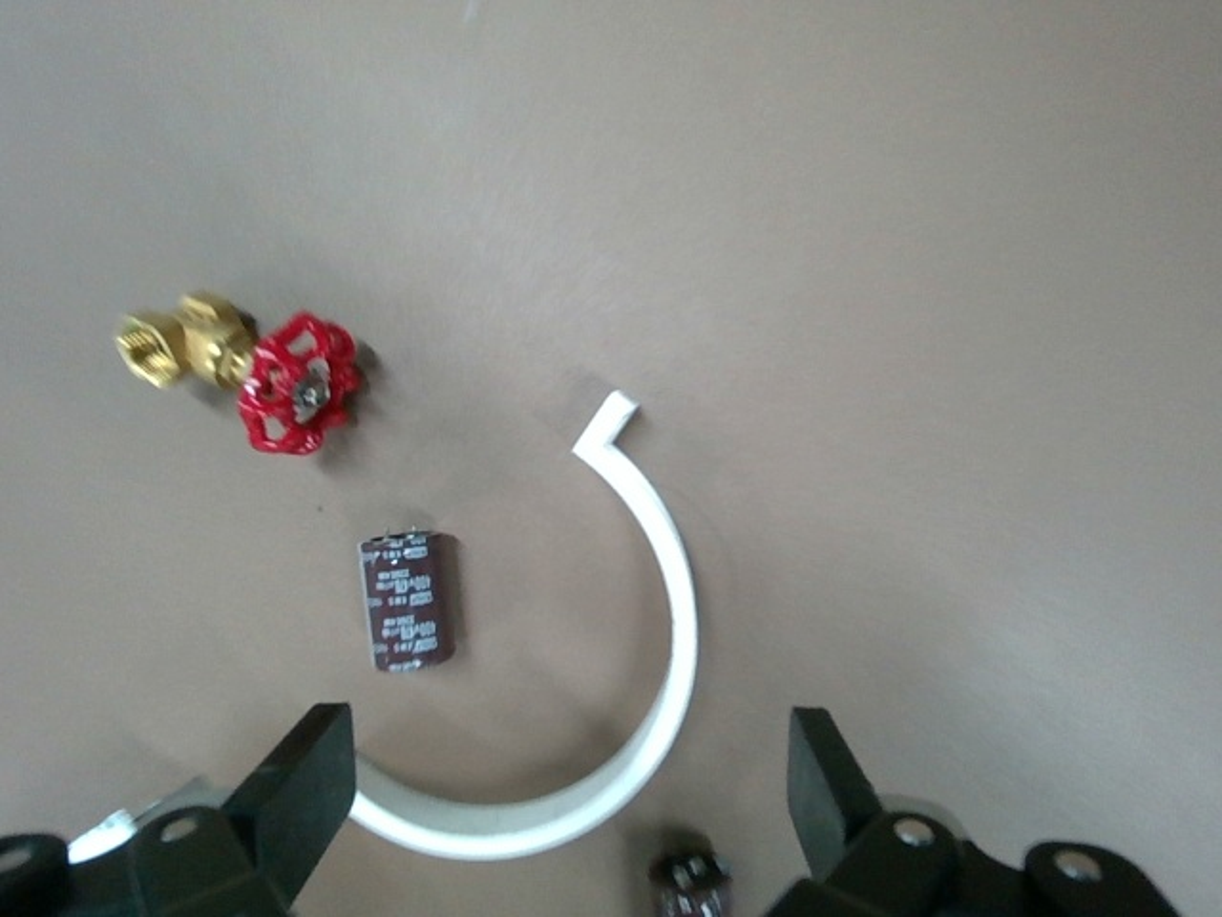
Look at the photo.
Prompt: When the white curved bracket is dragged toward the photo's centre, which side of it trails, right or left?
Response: left

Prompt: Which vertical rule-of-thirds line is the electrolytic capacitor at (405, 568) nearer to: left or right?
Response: left

